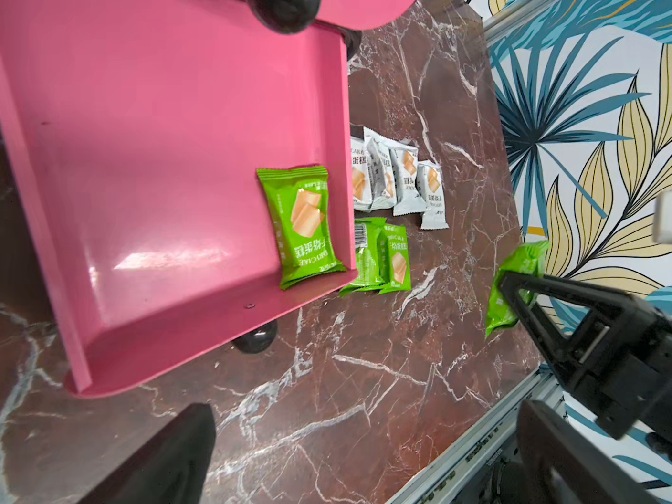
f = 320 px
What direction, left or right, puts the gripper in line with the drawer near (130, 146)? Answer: left
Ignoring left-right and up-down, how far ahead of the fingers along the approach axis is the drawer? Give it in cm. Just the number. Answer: 10.1
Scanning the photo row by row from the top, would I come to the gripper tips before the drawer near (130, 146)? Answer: no
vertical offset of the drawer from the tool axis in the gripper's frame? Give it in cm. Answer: 5.2 up
